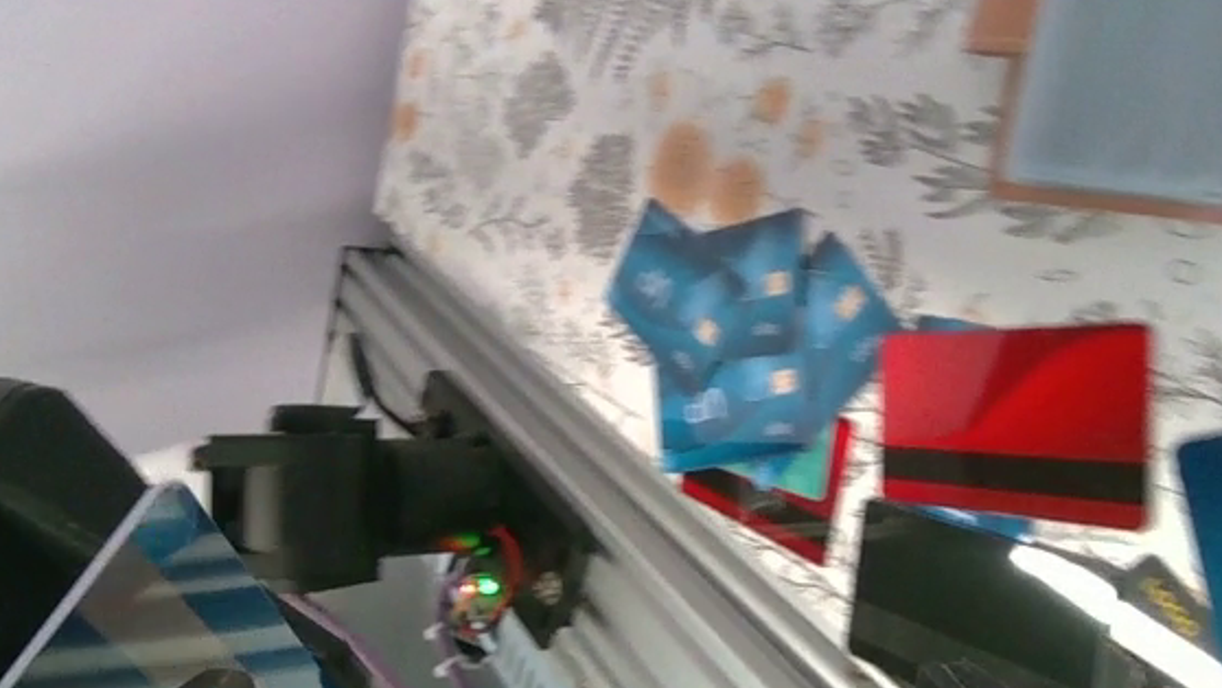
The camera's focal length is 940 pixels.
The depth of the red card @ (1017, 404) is 11in.
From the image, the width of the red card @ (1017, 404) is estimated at 2in.
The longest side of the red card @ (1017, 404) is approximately 3in.
